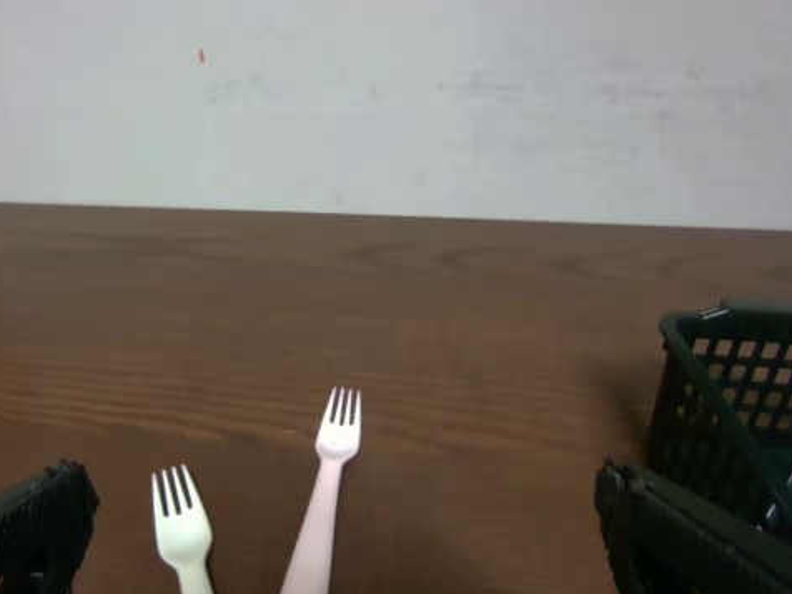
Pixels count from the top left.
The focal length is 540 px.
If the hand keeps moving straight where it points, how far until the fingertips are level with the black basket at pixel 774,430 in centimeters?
17.5
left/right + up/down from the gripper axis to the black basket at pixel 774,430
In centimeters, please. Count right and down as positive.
[25.1, 13.1]
